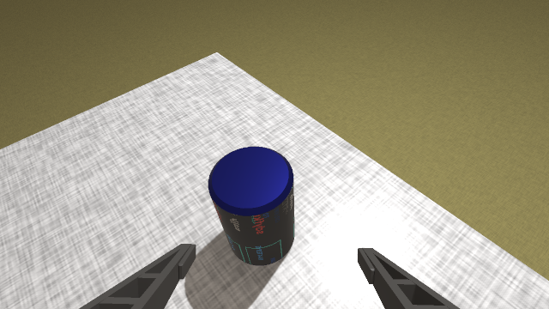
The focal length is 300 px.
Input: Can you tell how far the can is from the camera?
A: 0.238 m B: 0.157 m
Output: A
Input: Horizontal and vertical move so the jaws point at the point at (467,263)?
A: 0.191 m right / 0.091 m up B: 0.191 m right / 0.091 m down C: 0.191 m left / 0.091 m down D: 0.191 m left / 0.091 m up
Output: B
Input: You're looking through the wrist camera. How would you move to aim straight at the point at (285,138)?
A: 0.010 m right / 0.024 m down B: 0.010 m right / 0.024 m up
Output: B
